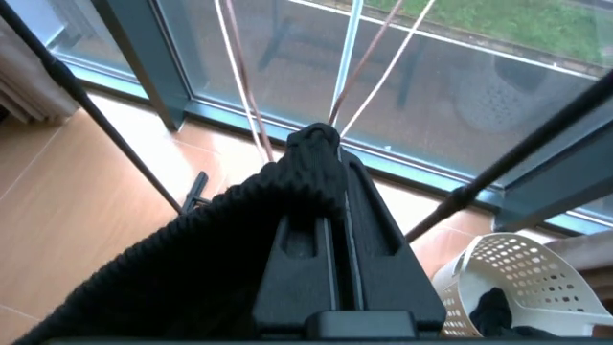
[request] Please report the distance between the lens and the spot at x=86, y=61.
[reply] 5.0ft.
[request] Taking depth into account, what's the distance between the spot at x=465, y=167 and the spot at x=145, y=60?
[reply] 4.3ft.
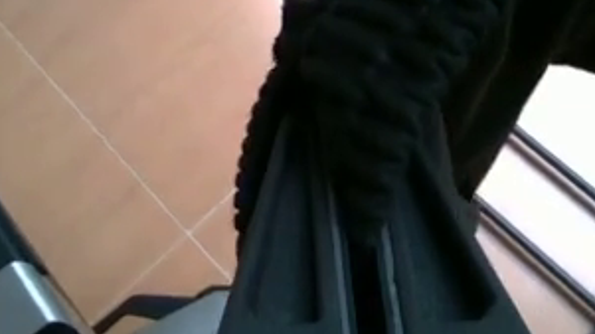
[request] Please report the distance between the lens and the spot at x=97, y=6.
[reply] 4.7ft.
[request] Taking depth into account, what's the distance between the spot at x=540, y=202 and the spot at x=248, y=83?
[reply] 2.1ft.
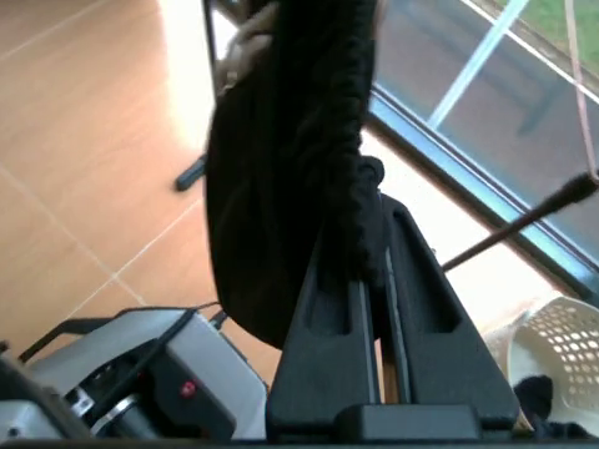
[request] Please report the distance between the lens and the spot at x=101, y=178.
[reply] 4.3ft.
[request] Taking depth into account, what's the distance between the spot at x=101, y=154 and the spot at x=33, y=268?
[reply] 1.3ft.
